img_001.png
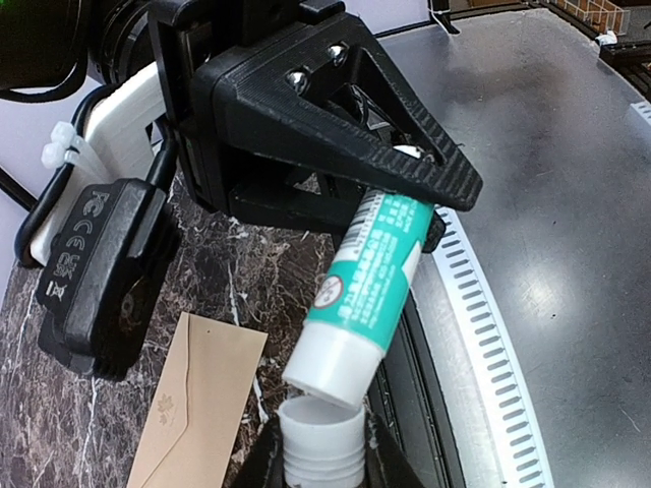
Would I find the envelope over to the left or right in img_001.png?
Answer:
left
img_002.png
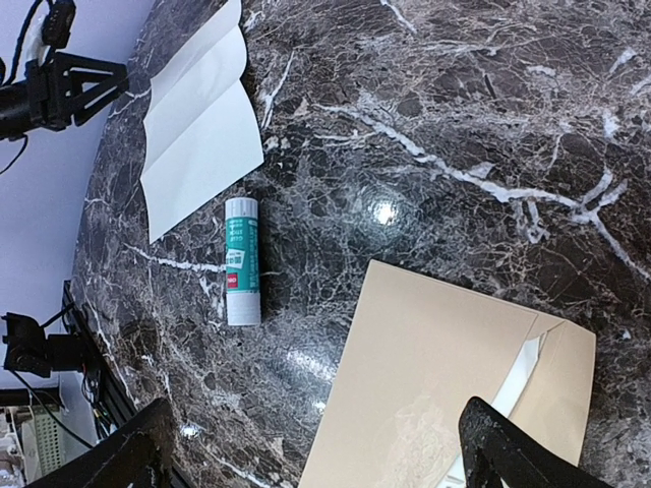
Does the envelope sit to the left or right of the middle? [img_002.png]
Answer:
right
